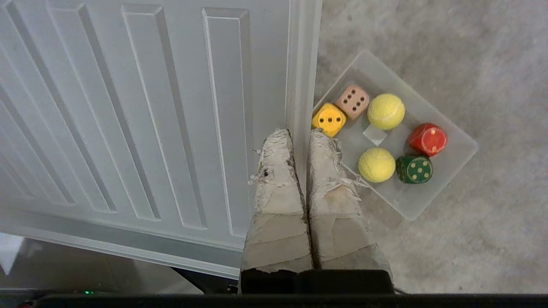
(1) Given that the yellow die near x=330, y=118 won't move, must the red die near x=427, y=140 go left or right to reach it?
Solution: left
(2) Is the dice too wide to fit between gripper fingers that open to 4.7 inches? True or false?
Solution: false
